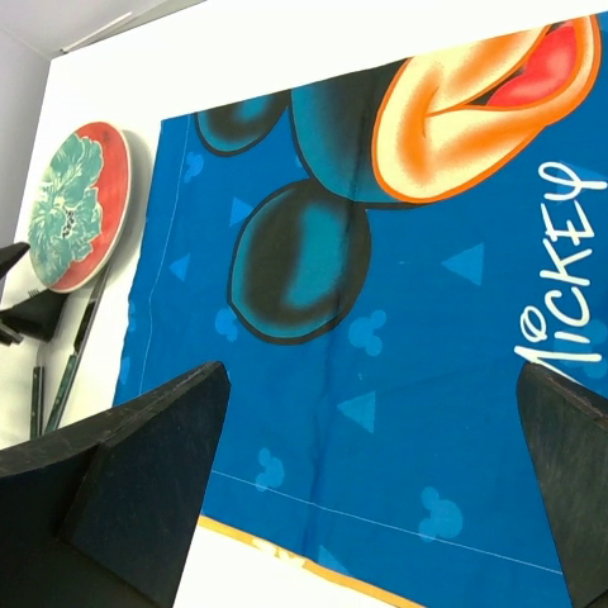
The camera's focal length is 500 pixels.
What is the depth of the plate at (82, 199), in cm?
61.2
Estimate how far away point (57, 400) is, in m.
0.60
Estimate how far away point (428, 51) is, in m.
0.41
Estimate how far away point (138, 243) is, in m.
0.57
